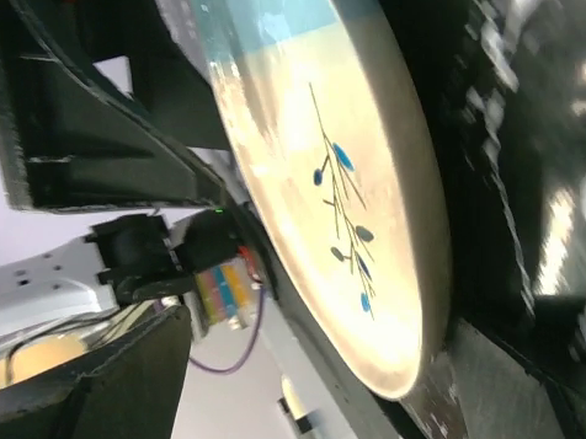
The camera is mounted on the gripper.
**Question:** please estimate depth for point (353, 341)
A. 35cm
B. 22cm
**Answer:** B

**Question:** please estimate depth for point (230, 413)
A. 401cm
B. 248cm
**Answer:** B

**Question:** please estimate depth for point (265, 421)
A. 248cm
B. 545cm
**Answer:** A

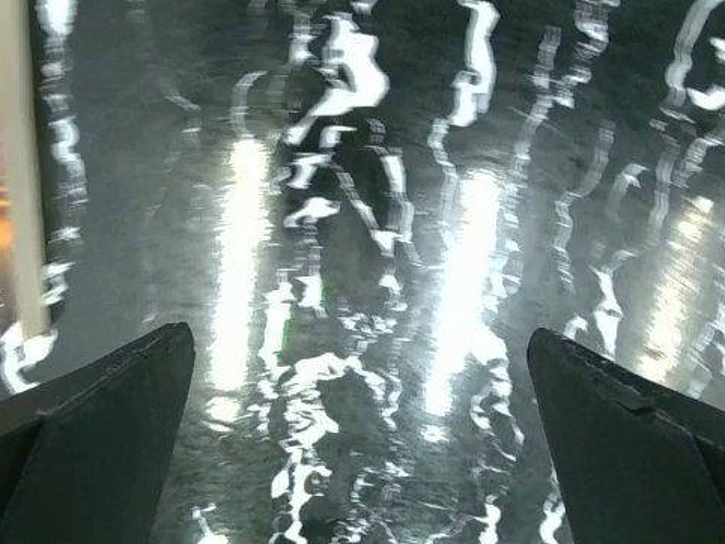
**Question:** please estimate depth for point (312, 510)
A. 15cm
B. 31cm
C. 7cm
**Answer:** B

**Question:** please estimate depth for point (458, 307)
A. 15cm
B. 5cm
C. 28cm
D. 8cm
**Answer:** C

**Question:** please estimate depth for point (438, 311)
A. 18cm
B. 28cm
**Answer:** B

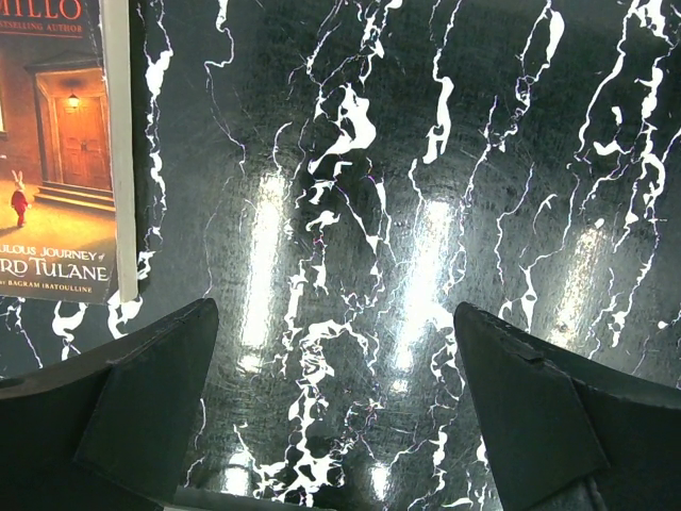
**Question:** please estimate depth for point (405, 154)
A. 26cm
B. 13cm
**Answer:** A

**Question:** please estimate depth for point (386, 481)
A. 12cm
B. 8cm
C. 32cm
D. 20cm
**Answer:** C

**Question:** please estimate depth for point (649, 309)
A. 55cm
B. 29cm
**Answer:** B

